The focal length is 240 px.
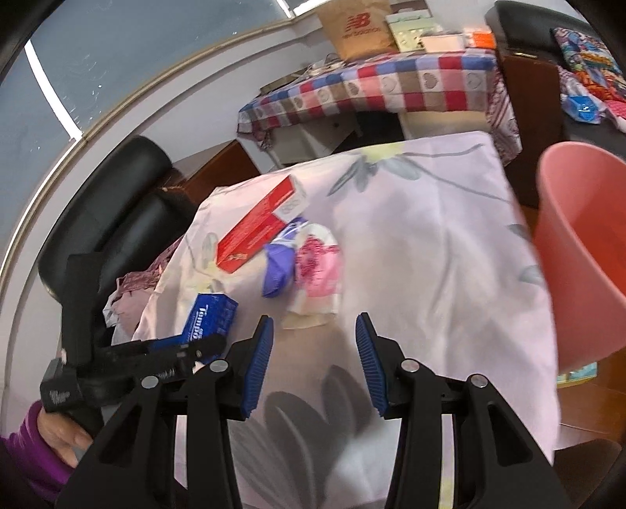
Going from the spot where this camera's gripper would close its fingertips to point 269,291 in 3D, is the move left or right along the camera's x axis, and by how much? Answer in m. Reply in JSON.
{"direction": "left", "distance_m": 0.044}

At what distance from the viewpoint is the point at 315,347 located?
0.18 m

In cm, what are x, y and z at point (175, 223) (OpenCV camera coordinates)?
(-54.1, -13.6, 82.4)

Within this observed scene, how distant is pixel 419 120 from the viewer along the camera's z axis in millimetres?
751

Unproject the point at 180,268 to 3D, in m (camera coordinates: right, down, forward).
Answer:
(-0.227, 0.018, 0.367)

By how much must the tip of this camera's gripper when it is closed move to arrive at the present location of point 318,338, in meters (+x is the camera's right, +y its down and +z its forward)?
(0.003, 0.029, 0.059)

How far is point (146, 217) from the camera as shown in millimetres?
762

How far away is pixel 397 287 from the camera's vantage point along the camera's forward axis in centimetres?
18.5

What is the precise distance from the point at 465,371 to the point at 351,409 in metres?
0.08

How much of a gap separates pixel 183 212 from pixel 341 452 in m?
0.77

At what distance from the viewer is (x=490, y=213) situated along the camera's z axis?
6.91 inches

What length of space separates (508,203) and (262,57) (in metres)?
1.69

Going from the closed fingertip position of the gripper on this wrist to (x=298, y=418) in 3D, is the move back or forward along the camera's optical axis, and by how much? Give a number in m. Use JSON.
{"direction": "forward", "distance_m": 0.022}

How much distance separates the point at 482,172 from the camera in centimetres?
20.3

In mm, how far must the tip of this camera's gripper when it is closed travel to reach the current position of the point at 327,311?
63

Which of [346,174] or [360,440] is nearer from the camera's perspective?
[360,440]

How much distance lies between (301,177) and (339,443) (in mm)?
328

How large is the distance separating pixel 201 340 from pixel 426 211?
0.24 metres

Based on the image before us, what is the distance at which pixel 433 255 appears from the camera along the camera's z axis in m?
0.18

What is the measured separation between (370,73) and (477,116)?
1.322 ft

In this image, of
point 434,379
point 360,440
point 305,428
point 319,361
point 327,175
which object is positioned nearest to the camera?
point 434,379

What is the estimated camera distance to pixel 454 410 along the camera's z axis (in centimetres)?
6.1

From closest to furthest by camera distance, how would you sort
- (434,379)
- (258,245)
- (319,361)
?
(434,379), (319,361), (258,245)

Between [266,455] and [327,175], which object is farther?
[327,175]

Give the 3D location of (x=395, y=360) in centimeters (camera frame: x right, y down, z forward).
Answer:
(3.1, 3.9, 8.2)

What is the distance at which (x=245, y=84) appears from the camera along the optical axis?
1.17 metres

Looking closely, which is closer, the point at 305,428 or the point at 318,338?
the point at 305,428
